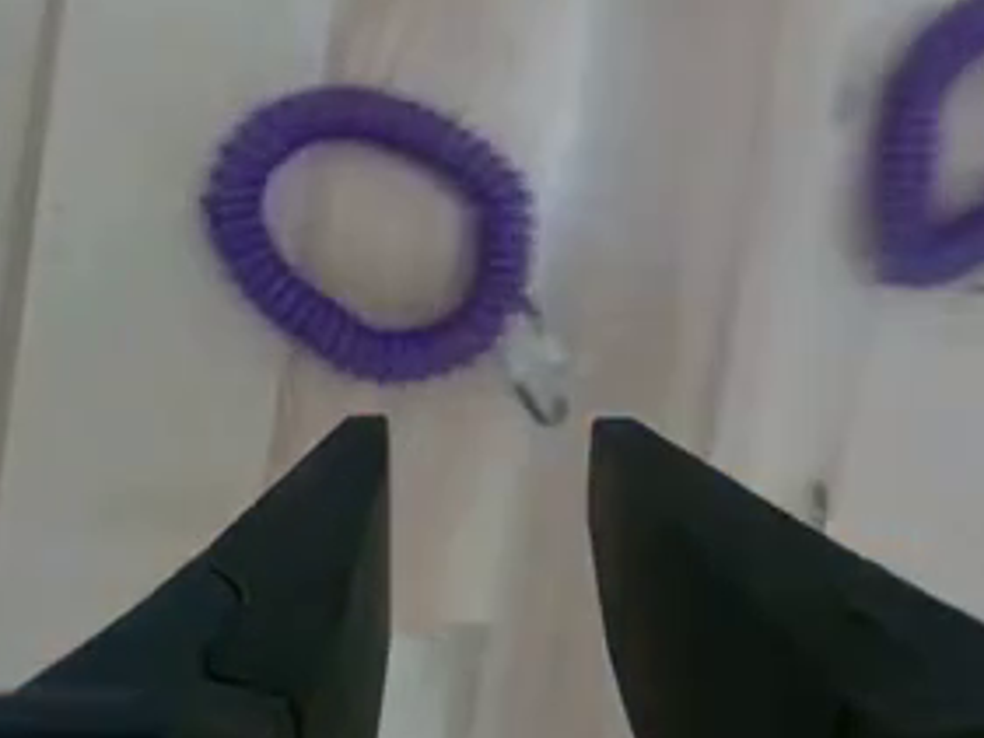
Operator: Quick one: is the purple coil located at 344,113 under 2 cm wide? (Y/N)
Robot: N
